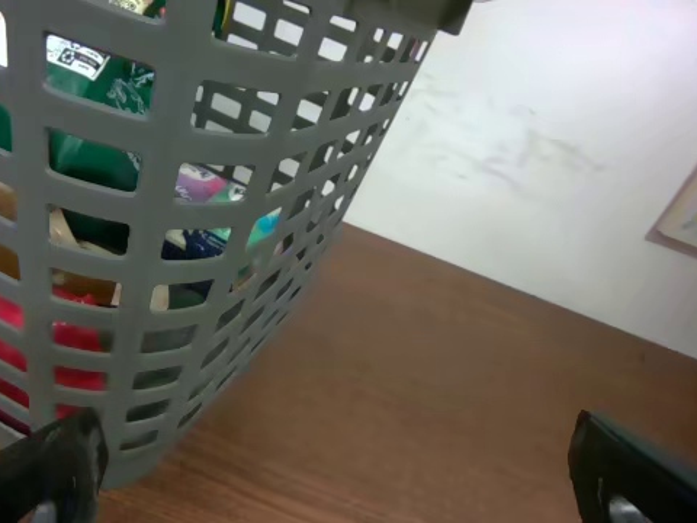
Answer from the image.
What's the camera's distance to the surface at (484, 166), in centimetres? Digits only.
58

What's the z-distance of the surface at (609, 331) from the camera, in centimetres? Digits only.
63

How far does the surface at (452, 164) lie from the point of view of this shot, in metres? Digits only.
0.59

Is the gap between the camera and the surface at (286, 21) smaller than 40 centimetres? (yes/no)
yes

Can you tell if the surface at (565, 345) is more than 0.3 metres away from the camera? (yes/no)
yes

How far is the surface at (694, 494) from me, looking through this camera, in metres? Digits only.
0.06

